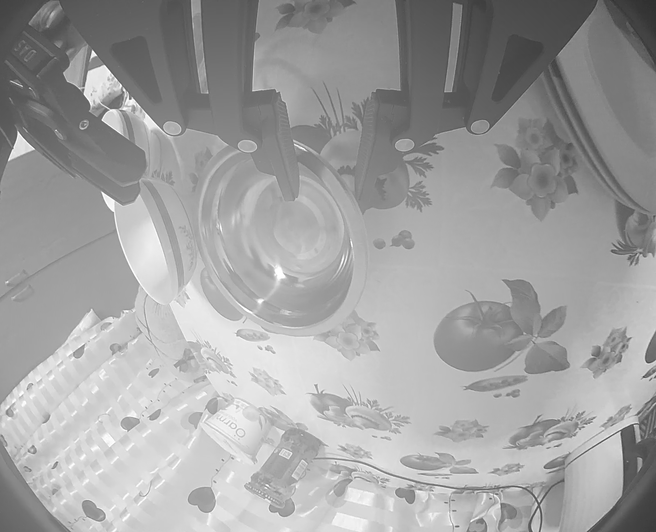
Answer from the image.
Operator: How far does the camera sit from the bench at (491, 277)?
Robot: 13.2 centimeters
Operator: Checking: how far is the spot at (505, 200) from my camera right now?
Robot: 11.3 centimeters
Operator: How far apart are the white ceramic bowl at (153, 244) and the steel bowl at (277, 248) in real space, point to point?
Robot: 14.1 centimeters
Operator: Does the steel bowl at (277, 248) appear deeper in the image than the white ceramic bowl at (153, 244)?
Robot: no
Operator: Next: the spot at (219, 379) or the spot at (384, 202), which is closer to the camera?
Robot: the spot at (384, 202)
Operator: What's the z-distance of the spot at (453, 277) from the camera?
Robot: 14.3 centimeters
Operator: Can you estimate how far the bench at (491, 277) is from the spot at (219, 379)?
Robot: 42.7 centimeters
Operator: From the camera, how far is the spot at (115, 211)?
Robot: 16.9 centimeters
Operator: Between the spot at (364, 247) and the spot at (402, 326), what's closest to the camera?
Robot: the spot at (364, 247)
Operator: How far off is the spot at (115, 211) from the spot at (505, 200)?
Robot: 30.3 centimeters
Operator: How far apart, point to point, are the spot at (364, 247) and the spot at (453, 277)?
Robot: 6.6 centimeters
